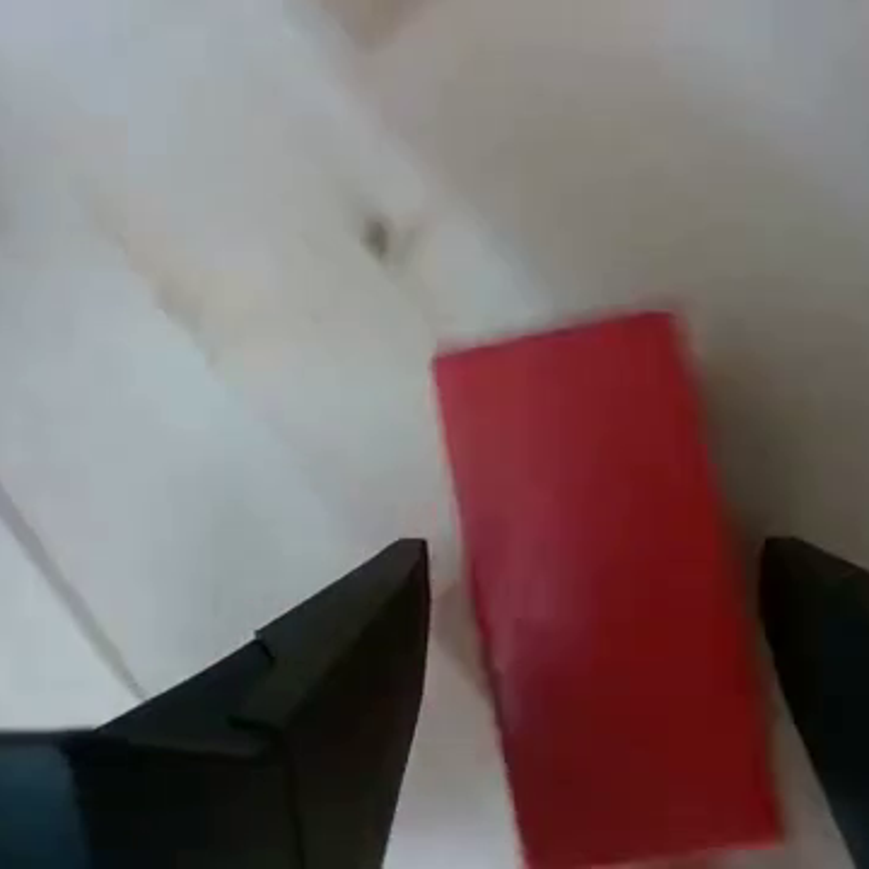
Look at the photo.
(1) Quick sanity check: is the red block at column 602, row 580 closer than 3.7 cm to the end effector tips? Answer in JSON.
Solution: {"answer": true}
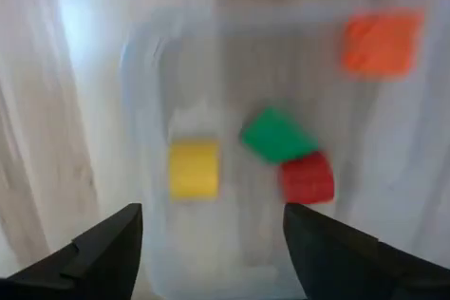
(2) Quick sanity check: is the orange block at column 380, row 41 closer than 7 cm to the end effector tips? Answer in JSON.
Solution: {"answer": false}
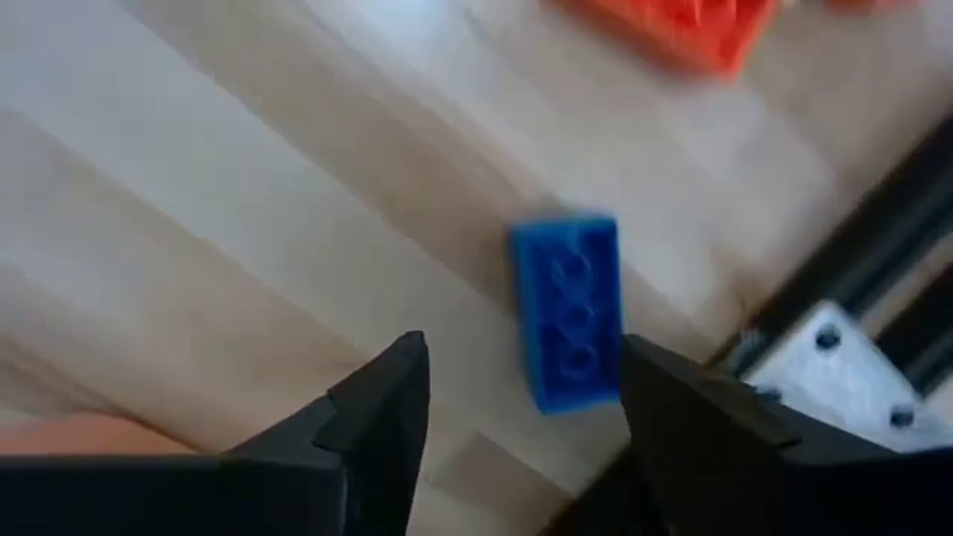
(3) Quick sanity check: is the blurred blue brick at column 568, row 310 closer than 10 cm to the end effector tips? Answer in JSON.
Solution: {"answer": true}
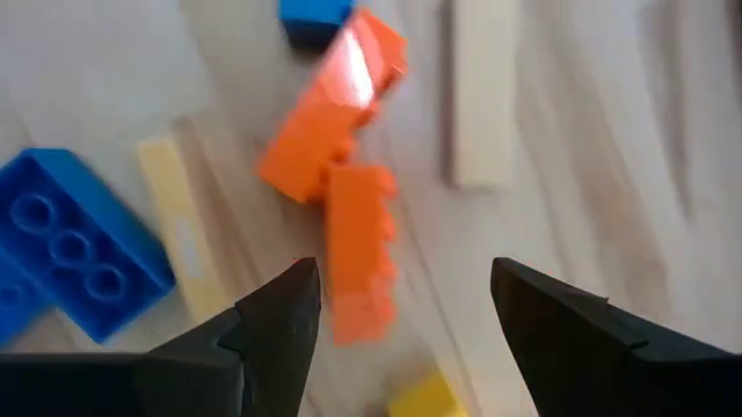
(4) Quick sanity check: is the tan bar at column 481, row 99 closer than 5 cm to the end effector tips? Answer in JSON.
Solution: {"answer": false}
